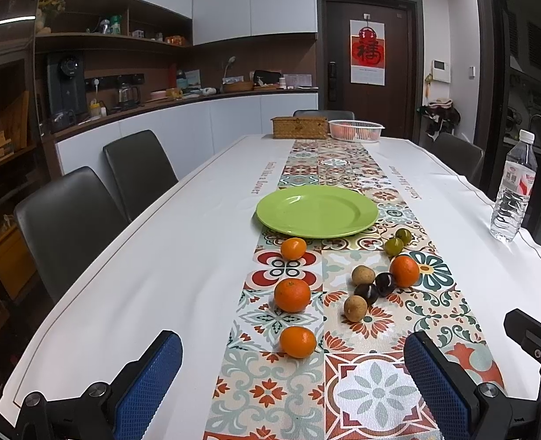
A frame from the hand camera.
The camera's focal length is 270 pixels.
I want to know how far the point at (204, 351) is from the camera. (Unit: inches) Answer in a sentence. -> The camera is separated from the point at (204, 351) by 9.8 inches.
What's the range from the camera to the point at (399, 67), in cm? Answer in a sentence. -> The point at (399, 67) has a depth from the camera of 212.8 centimeters.
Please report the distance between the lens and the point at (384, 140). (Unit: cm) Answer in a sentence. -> The camera sees the point at (384, 140) at a depth of 122.2 centimeters.
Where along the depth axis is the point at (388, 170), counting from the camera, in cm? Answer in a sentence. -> The range from the camera to the point at (388, 170) is 76.3 centimeters.
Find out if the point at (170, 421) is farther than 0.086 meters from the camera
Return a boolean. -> True
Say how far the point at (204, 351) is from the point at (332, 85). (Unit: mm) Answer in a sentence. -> Taking depth into account, the point at (204, 351) and the point at (332, 85) are 2624 millimeters apart.
